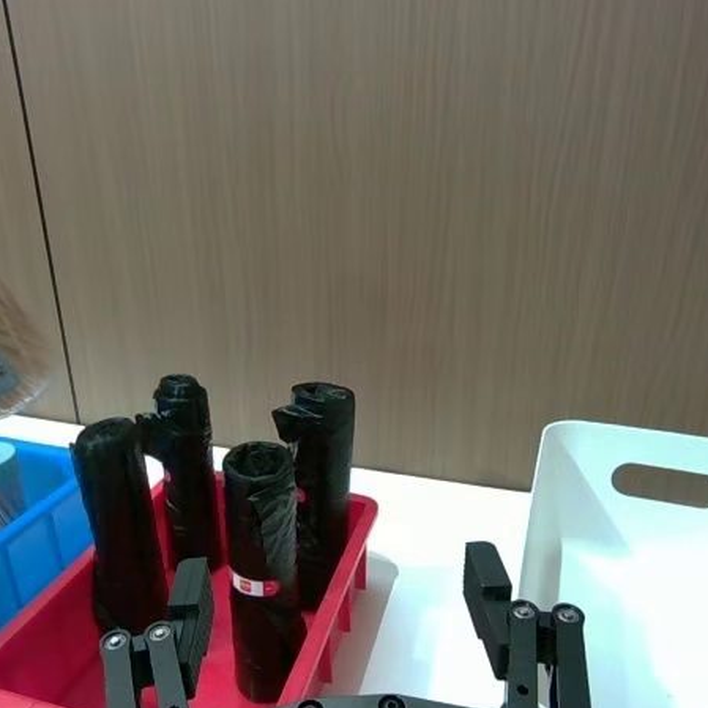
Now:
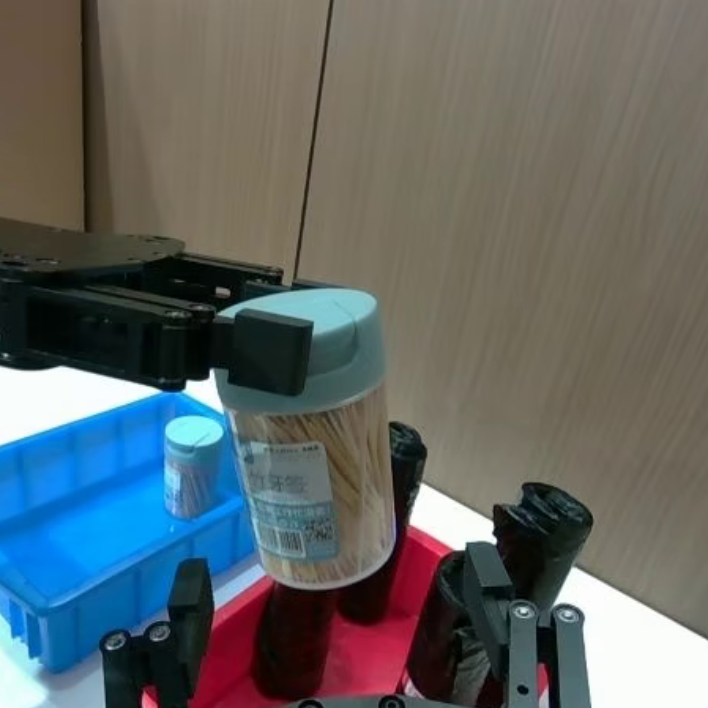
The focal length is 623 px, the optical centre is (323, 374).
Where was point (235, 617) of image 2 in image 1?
[61, 596]
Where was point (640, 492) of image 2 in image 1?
[410, 385]
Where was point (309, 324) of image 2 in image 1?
moved
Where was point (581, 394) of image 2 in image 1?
[338, 318]
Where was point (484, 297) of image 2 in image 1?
[234, 258]
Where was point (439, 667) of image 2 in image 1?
[249, 544]
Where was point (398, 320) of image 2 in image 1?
[166, 304]
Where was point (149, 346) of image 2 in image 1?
moved
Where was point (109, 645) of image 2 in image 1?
on the gripper
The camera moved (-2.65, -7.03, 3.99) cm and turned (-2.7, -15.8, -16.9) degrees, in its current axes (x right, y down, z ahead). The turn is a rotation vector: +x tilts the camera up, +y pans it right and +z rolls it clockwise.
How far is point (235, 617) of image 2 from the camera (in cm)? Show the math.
In image 1: (61, 596)
Lens distortion: small
With the camera's turn undone = (61, 596) rotated by (2.7, 15.8, 16.9) degrees = (203, 494)
Shift in y = 494 − 617 = -123 px
Pixels from centre = 494 − 374 = 120 px
Depth = (focal length × move down − pixels from centre × move ahead) ÷ shift = (623 × (-7.03) − 120 × 3.99) ÷ (-123) = (-4379.69 − 478.8) ÷ (-123) = -4858.49 ÷ (-123) = 39.5 cm
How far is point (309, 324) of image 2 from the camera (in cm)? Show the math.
In image 1: it moved, so can't triangulate
Depth ≈ 14.8 cm
